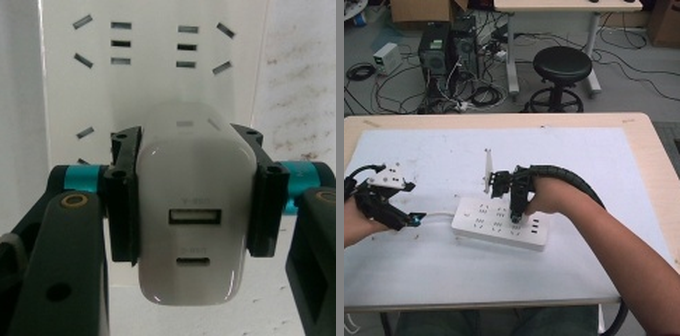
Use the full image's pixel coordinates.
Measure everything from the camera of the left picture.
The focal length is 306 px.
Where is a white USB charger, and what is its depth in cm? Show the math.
Pixel: (192, 226)
Opposite edges: (139, 204), (249, 204)
Span in the image = 249 - 139 = 110 px
True span ~ 3.1 cm
Depth = focal length * true span / span in the image = 306 * 3.1 / 110 = 8.6 cm
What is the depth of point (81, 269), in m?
0.06
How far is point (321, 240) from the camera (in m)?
0.07
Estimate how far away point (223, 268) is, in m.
0.09
